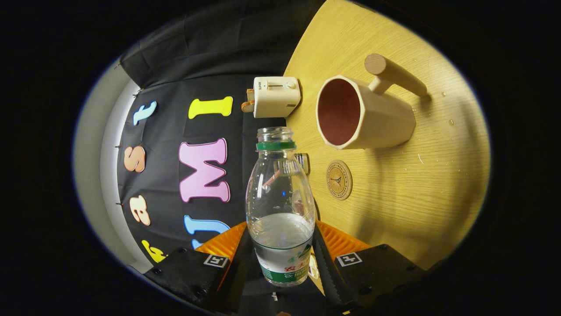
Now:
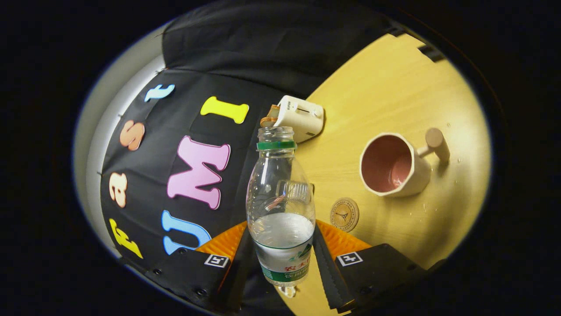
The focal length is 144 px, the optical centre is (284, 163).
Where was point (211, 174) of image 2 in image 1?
[214, 170]
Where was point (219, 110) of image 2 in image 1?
[205, 109]
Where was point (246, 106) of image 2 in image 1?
[229, 98]
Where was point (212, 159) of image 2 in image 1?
[212, 155]
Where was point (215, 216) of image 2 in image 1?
[230, 208]
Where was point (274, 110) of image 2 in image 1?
[250, 94]
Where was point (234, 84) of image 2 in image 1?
[210, 81]
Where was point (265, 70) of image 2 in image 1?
[235, 61]
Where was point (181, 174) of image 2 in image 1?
[189, 178]
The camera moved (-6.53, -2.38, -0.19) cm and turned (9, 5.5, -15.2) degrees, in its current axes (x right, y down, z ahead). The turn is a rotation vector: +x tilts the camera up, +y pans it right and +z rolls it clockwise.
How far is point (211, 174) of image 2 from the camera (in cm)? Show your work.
Same point in image 1: (214, 170)
Lens distortion: too large to triangulate
Estimated depth ≈ 59.1 cm
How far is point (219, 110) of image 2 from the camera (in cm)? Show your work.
Same point in image 1: (205, 109)
Lens distortion: too large to triangulate
Estimated depth ≈ 70.7 cm
